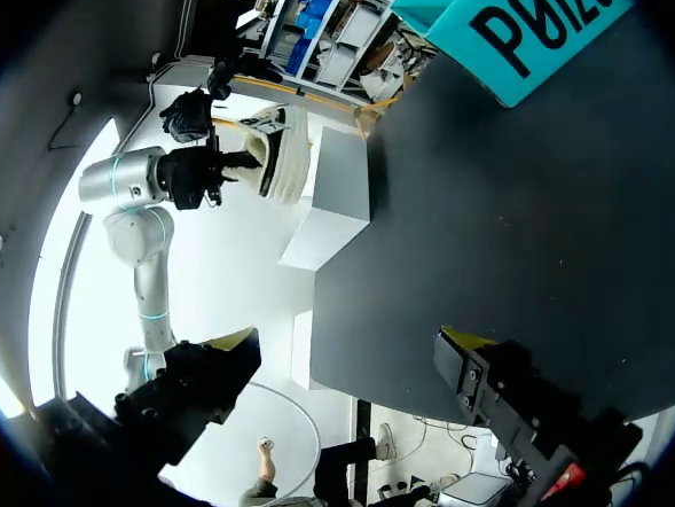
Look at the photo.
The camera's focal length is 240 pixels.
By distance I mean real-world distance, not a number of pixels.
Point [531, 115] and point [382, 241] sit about 0.361 m from each other.
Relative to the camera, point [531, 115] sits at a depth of 0.184 m.
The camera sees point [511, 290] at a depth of 0.204 m.
